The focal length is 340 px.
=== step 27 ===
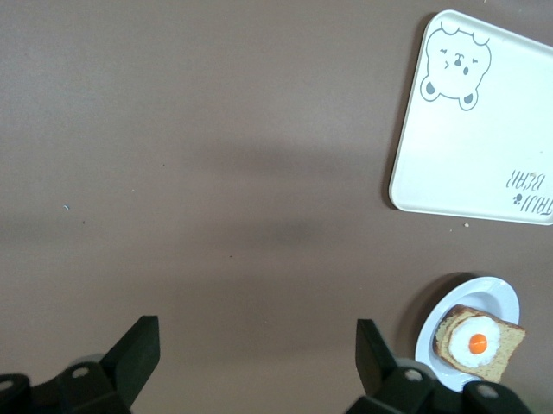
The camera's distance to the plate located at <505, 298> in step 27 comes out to 562 millimetres.
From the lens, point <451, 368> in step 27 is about 585 millimetres away.
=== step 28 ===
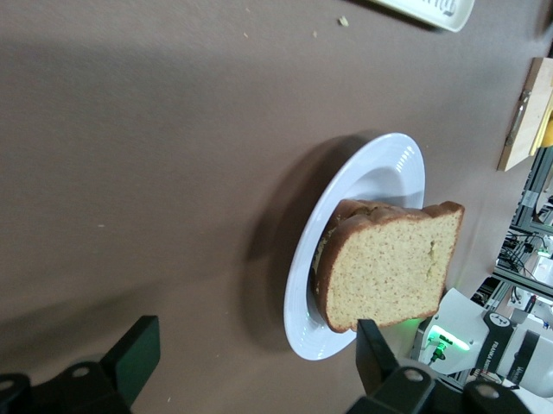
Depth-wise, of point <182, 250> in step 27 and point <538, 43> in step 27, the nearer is point <182, 250> in step 27.
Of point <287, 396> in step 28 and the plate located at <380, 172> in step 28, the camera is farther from point <287, 396> in step 28.
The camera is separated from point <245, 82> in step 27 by 377 millimetres.
